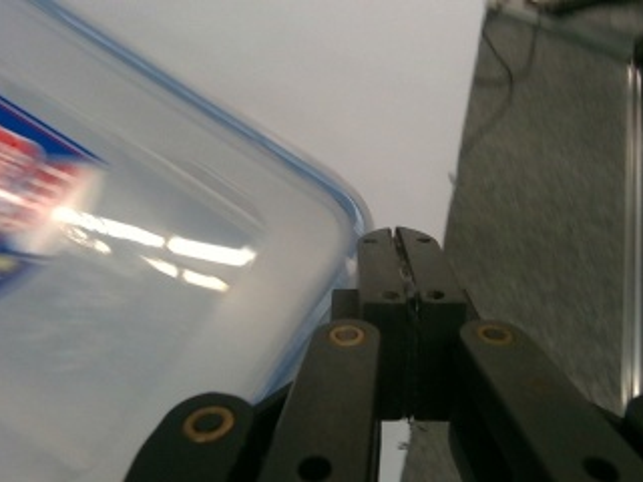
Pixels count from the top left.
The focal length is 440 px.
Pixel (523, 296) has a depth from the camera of 0.955 meters.
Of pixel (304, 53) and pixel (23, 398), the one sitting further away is pixel (304, 53).
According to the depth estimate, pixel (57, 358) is 0.173 meters from the camera.
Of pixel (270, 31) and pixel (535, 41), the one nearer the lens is pixel (270, 31).
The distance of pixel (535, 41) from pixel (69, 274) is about 1.353 meters.
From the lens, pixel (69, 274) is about 0.182 meters away.
